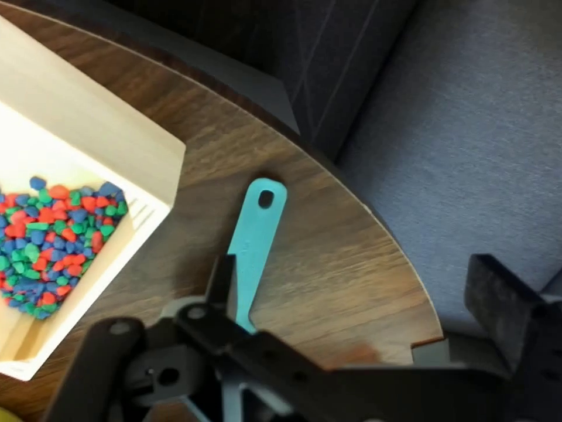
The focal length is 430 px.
- camera-nearest of the point at (270, 97) and the point at (339, 66): point at (270, 97)
- camera-nearest of the point at (53, 81) and the point at (193, 368): point at (193, 368)
- camera-nearest of the point at (167, 392) and the point at (61, 257): point at (167, 392)
- the point at (109, 291) depth (meters): 0.270
- the point at (167, 392)–the point at (61, 257) distance (meters): 0.143
- the point at (339, 66) → the point at (109, 291) length (meters): 1.080
